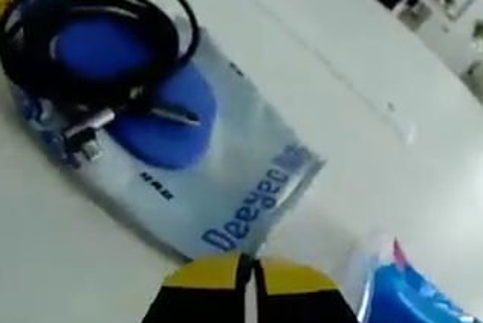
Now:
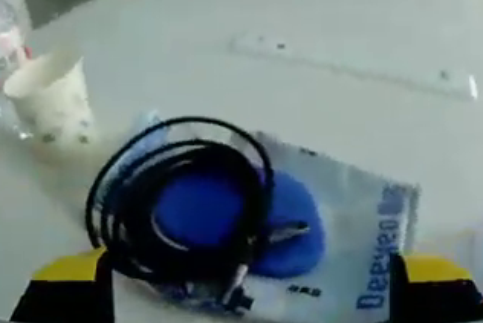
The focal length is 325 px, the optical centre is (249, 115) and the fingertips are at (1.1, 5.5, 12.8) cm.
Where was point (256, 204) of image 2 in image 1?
[159, 67]
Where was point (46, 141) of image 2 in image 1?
out of view
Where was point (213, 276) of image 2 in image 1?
[71, 107]
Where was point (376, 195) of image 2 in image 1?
[279, 146]
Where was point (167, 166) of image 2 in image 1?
[102, 4]
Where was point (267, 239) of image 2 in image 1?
[149, 107]
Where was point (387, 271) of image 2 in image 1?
[253, 220]
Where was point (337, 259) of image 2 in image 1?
[206, 179]
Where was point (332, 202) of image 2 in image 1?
[232, 124]
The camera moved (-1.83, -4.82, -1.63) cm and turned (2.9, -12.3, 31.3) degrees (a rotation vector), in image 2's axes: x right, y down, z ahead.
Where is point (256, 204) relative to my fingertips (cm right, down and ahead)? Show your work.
Match in image 1: (159, 67)
Lens distortion: small
Without the rotation = (159, 67) rotated by (-2.9, 12.3, -31.3) degrees = (221, 118)
Disparity in y = 118 - 204 = -86 px
Pixels from centre = 118 - 115 = 3 px
Depth = (focal length * move down - pixels from centre * move ahead) / disparity = (325 * (-4.82) - 3 * (-1.63)) / (-86) = (-1566.5 - (-4.89)) / (-86) = -1561.61 / (-86) = 18.2 cm
Right of the camera ≈ 0.4 cm
Down from the camera ≈ 5.2 cm
From the fingertips = (right, down, depth) - fingertips = (0.4, 5.2, 18.2) - (1.1, 5.5, 12.8) = (-0.7, -0.3, 5.4) cm
Between the fingers? no
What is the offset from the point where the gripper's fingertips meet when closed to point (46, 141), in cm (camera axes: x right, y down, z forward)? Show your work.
Match in image 1: out of view, so can't triangulate
Estimated depth ≈ 22.2 cm
Right of the camera ≈ -16.2 cm
Down from the camera ≈ 2.1 cm
From the fingertips = (right, down, depth) - fingertips = (-16.2, 2.1, 22.2) - (1.1, 5.5, 12.8) = (-17.3, -3.4, 9.4) cm
Between the fingers? no
